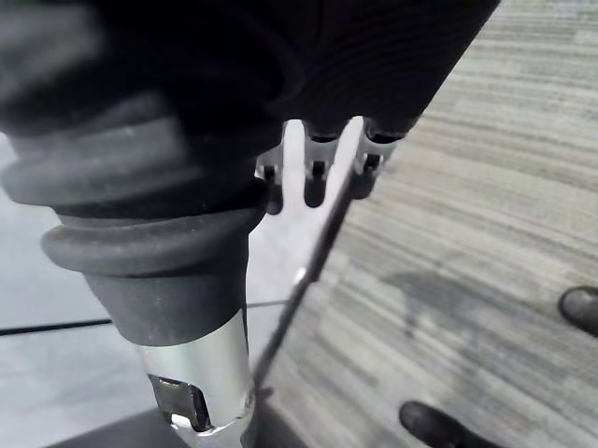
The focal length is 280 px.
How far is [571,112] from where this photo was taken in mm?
461

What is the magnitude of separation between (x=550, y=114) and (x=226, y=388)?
65.5 cm

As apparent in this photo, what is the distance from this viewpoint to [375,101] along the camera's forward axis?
0.244 feet

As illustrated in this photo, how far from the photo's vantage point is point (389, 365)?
1.967ft

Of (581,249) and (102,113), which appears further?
(581,249)

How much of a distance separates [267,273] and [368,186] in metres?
0.445

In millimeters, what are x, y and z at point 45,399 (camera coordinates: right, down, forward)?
(-310, 206, 350)

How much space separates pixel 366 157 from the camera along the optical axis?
14.0 cm

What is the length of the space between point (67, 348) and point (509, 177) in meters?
0.719

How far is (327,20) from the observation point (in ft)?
0.155

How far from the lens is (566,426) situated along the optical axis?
431mm

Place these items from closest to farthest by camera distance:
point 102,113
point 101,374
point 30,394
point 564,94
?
1. point 102,113
2. point 30,394
3. point 101,374
4. point 564,94

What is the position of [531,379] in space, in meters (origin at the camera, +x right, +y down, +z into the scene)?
(0.390, 0.236, 0.462)

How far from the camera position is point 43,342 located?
31.8 cm

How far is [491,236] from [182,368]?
1.939ft

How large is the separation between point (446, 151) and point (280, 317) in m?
0.525

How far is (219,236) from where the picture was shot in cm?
5.6

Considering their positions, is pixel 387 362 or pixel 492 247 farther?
pixel 387 362

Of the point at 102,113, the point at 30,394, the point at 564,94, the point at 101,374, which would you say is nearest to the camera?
the point at 102,113

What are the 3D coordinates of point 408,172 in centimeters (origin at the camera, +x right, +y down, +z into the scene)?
(24.9, -13.7, 61.0)

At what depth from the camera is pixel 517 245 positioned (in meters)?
0.490

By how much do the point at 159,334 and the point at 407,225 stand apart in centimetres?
60.8

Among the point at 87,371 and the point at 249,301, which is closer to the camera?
the point at 87,371
